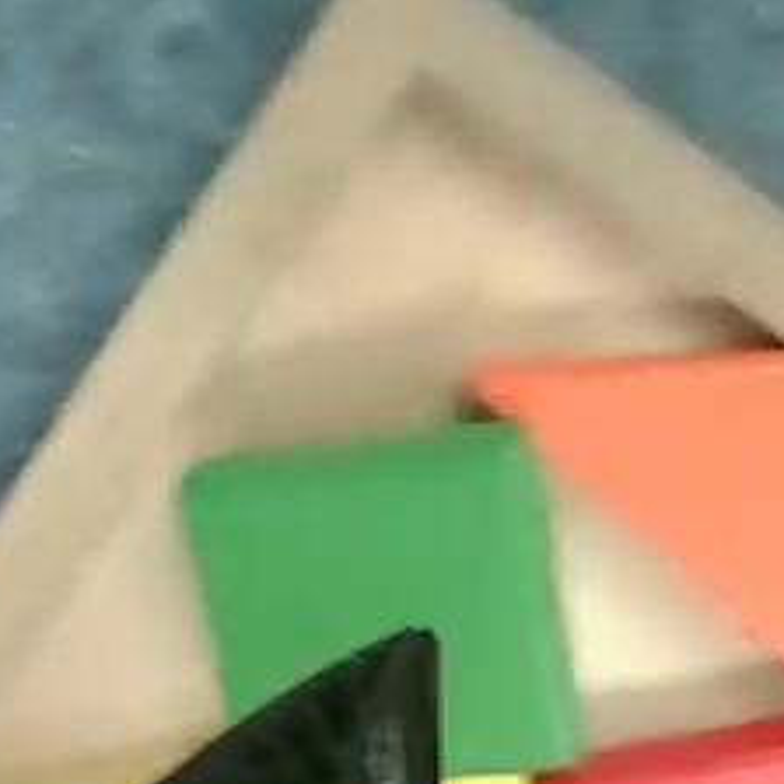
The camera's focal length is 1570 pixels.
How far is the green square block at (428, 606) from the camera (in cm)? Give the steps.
True size ≈ 3.5 cm
Edge pixels: (216, 633), (552, 591)
Size in pixels = sqrt((552 - 216)^2 + (633 - 591)^2) = 339 px
Distance from the camera = focal length * true size / size in pixels = 1570 * 3.5 / 339 = 16.2 cm
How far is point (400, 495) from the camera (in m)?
0.158
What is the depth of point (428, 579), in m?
0.160
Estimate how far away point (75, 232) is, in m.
0.164
